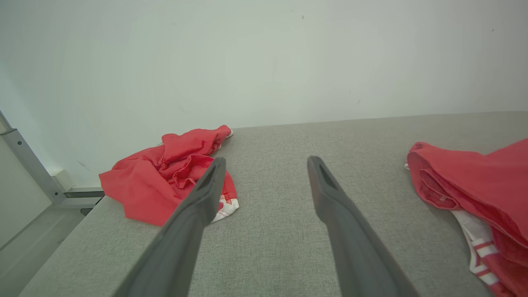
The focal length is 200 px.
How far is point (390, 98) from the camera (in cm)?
63.9
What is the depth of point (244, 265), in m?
0.211
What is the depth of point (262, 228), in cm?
24.2
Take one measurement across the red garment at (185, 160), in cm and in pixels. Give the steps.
Physical size ≈ 23.7 cm
Edge pixels: (123, 205), (230, 130)
Apparent size = √((230 - 123)² + (205 - 130)²) = 131 px
